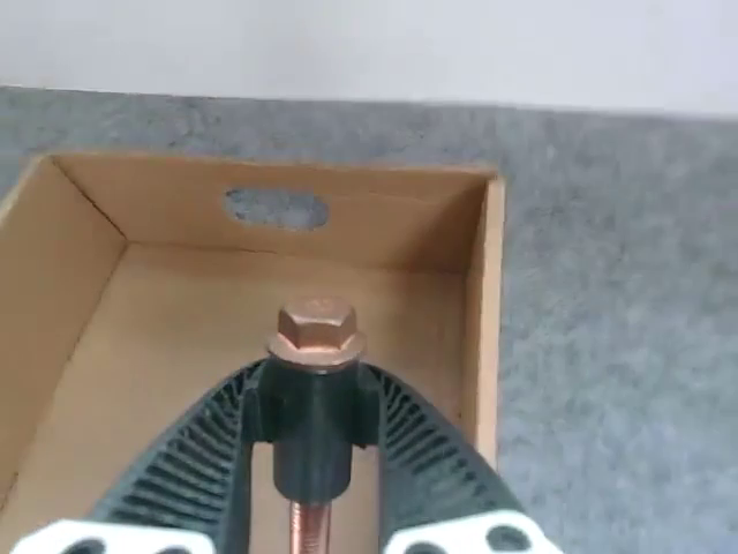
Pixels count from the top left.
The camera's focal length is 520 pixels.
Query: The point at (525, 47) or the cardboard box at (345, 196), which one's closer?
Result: cardboard box at (345, 196)
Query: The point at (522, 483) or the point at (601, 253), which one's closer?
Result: point at (522, 483)
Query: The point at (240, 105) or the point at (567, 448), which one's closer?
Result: point at (567, 448)
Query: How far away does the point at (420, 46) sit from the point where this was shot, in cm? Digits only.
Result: 27.1
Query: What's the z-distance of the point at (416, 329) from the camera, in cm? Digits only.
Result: 23.6
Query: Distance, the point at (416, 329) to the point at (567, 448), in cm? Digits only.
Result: 7.6
